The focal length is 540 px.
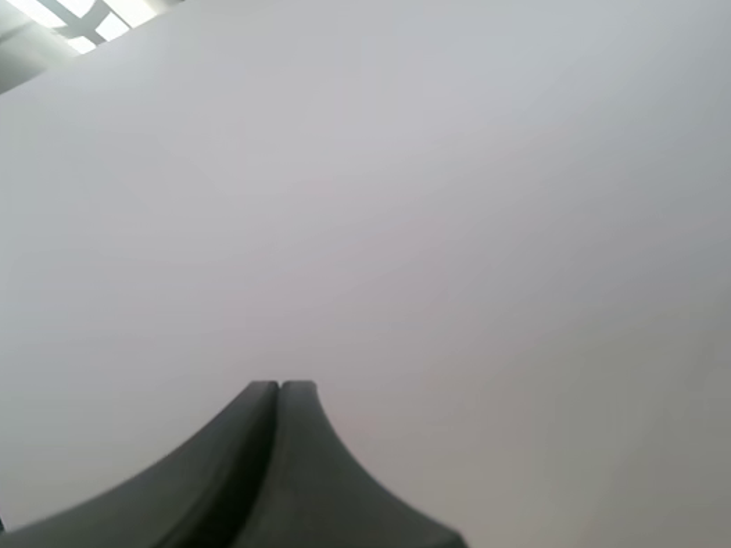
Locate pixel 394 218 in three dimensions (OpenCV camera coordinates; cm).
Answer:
(2.8, -5.3, 52.5)

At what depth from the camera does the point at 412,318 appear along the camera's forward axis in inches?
20.72

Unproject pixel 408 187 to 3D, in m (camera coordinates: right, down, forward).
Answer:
(0.041, -0.083, 0.524)

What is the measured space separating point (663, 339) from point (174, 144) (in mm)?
512

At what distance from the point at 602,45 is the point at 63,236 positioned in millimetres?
569

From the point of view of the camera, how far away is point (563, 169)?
51.8 centimetres

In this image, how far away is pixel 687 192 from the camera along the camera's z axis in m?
0.513

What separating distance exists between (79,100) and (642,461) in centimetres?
66.3

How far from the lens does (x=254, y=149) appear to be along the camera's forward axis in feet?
1.752

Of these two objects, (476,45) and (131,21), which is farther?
(131,21)

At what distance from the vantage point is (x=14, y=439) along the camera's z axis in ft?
1.823

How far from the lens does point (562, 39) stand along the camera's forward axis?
0.519 meters

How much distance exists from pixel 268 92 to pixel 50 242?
276 mm

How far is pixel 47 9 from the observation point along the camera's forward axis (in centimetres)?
195.2

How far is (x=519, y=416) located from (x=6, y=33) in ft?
9.011

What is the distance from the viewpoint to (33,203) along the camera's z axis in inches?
21.66

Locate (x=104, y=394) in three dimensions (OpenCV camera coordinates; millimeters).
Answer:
(-271, 126, 547)

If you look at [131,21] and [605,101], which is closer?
[605,101]

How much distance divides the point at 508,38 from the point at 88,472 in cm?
61.0

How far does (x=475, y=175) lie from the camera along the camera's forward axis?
521mm

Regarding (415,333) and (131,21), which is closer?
(415,333)
